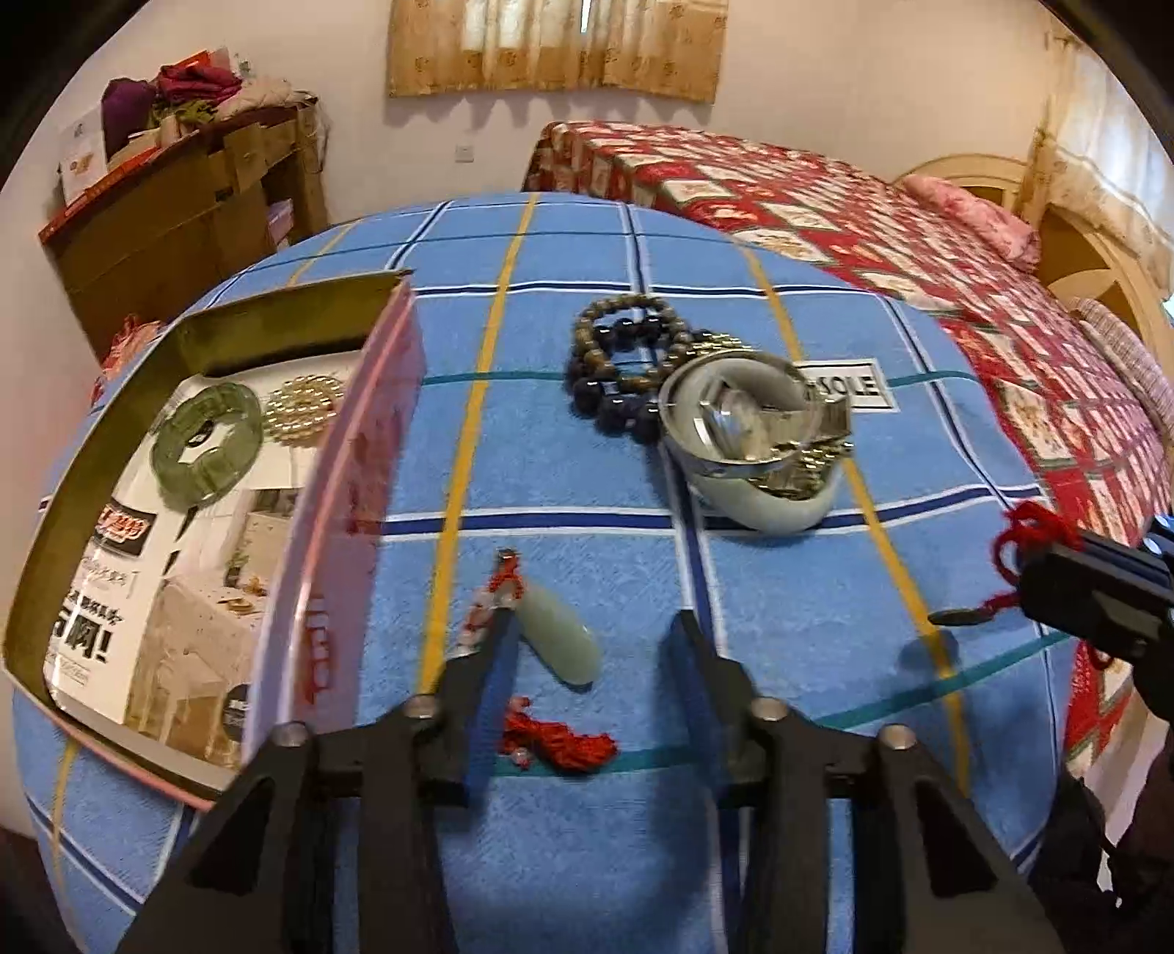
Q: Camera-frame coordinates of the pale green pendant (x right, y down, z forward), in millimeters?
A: [-8, 38, 120]
